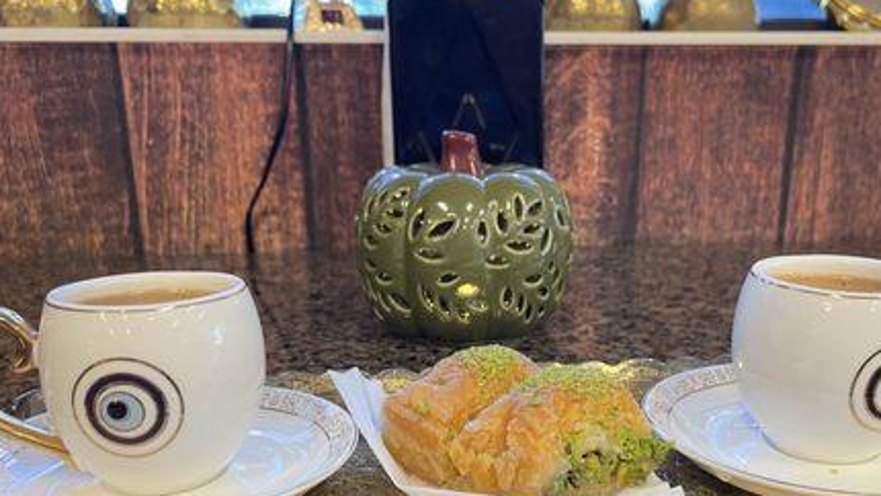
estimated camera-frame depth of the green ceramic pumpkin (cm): 61
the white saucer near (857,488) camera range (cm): 43
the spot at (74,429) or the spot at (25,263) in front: spot at (74,429)
